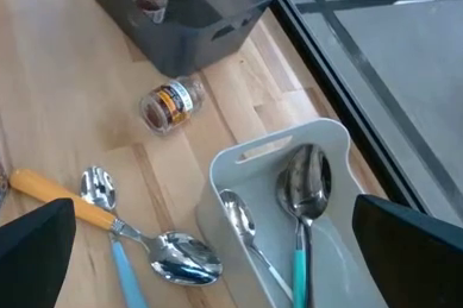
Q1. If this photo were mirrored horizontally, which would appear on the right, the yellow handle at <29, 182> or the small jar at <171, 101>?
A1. The yellow handle

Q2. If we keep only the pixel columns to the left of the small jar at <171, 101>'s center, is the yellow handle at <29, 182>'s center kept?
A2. Yes

